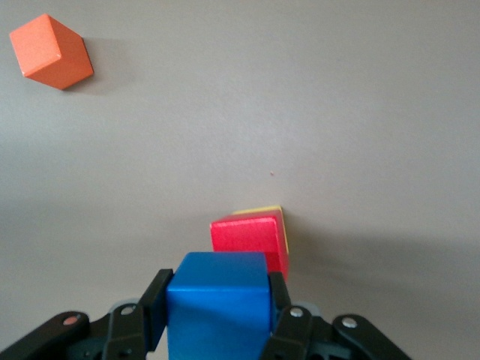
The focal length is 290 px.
**Question:** With image rows numbered from the top starting at zero, is the row number of the blue block seen at 217,290 larger than that of the red block seen at 257,230?
**Answer:** yes

**Question:** Suppose the red block seen at 257,230 gets towed away from the orange-red cube seen at 50,52. Which side of the red block seen at 257,230 is at the front, left or right?
**Answer:** right

**Question:** If I stand where the camera is, which way do I move my hand to go from the red block seen at 257,230 to the orange-red cube seen at 50,52, right or left?
**Answer:** left

**Question:** Would it be correct to say the orange-red cube seen at 50,52 sits farther from the lens than the blue block seen at 217,290?
**Answer:** yes

**Question:** Suppose a depth-based mist overlay is applied to the picture. Which of the blue block seen at 217,290 or the orange-red cube seen at 50,52 would be hidden less by the mist?
**Answer:** the blue block

